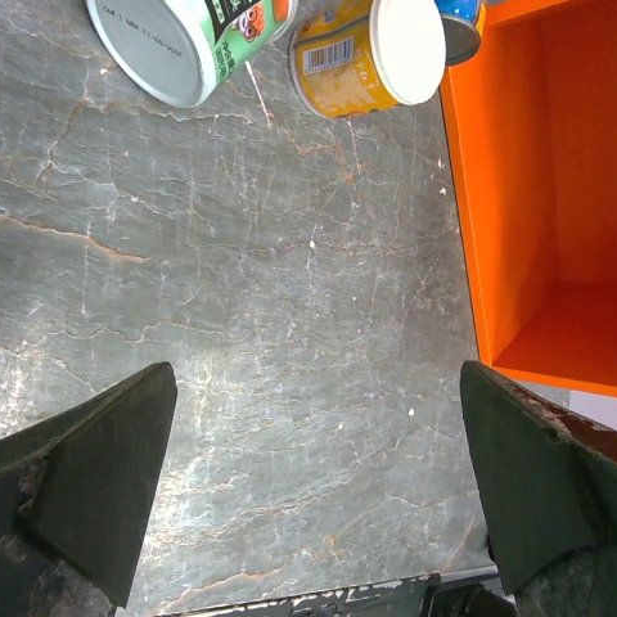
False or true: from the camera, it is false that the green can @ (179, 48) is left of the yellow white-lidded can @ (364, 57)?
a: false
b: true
a: false

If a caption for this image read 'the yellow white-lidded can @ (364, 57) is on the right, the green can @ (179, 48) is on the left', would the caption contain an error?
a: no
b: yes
a: no

